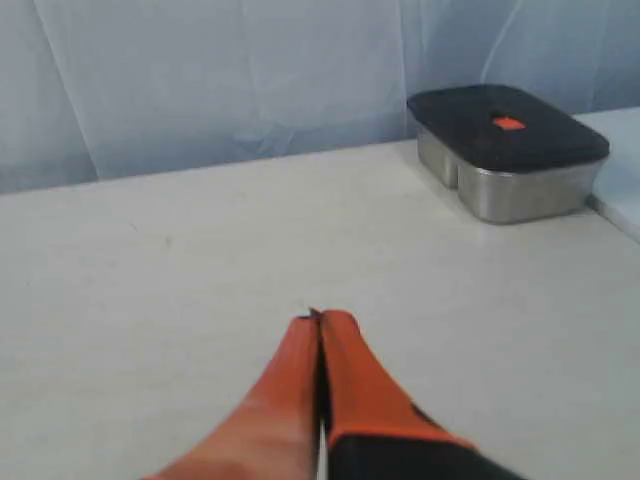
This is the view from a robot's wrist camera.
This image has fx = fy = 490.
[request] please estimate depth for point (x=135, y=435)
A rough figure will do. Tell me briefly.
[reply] Measured from the camera, point (x=135, y=435) is 0.32 metres away.
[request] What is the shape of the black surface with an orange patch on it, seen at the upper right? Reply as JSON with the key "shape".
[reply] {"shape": "rounded rectangle"}
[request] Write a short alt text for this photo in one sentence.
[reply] Orange gripper fingers over a pale table with a black-lidded metal container near the back.
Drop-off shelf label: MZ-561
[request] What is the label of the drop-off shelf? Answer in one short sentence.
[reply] The drop-off shelf label is MZ-561.
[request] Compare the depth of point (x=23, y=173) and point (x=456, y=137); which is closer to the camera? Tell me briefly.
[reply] In the comparison between point (x=23, y=173) and point (x=456, y=137), the closer to the camera is point (x=456, y=137).
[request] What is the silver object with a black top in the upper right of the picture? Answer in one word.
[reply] Container
